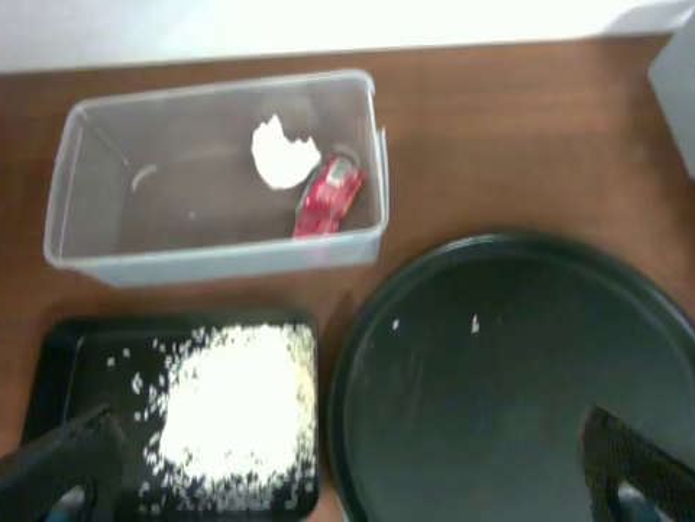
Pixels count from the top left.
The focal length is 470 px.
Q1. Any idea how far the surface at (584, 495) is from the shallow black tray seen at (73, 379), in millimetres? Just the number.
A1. 498

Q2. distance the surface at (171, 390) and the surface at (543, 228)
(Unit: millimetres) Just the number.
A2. 421

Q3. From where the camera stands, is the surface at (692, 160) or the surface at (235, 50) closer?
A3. surface at (692, 160)

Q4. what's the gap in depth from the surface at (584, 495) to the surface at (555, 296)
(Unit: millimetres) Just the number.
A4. 69

